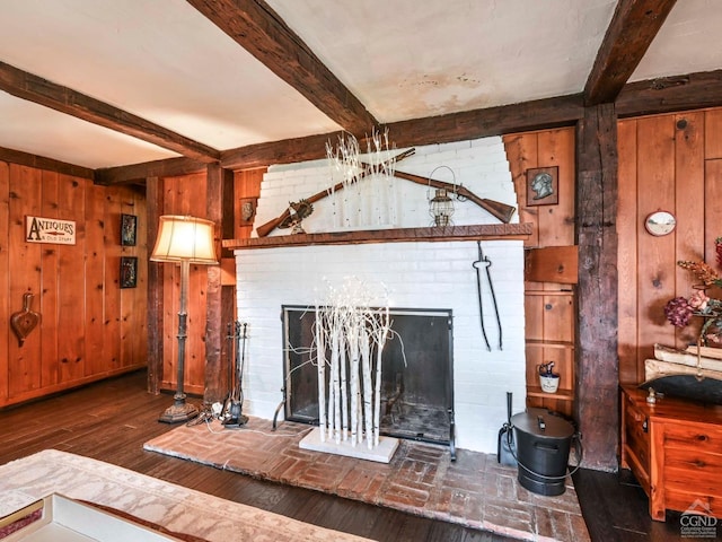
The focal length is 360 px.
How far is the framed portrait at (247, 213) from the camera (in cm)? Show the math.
Endpoints: (248, 197), (248, 225)
Actual span ≈ 26.0 cm
Span in pixels = 225 − 197 = 28 px
Depth = focal length × actual span / span in pixels = 360 × 26.0 / 28 = 334.3 cm
